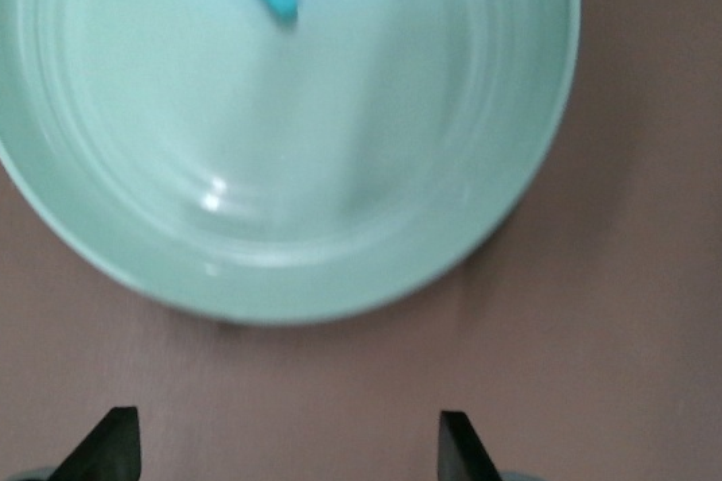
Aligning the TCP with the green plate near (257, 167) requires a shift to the left.
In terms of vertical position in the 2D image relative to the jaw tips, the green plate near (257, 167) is further up.
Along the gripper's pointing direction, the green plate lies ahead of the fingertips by 3.6 centimeters.
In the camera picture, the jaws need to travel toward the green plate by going up.
